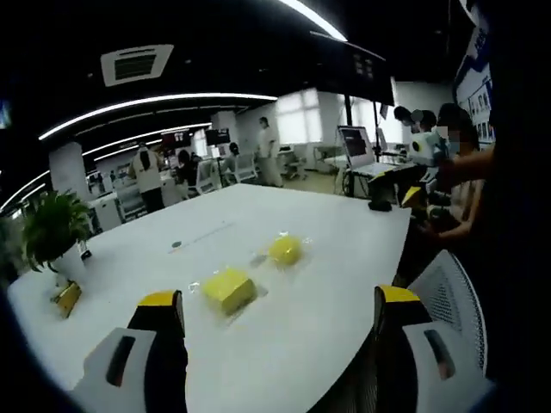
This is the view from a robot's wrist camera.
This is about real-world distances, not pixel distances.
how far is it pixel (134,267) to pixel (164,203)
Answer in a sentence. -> The vector from pixel (134,267) to pixel (164,203) has a length of 2.62m.
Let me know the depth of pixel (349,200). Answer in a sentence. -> Along the camera's viewing axis, pixel (349,200) is 0.79m out.
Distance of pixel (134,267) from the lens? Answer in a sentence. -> From the lens, pixel (134,267) is about 0.42m away.
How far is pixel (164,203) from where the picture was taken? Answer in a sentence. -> In camera coordinates, pixel (164,203) has a depth of 2.59m.
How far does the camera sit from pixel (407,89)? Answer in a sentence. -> Along the camera's viewing axis, pixel (407,89) is 2.78m out.
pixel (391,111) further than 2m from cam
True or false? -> True
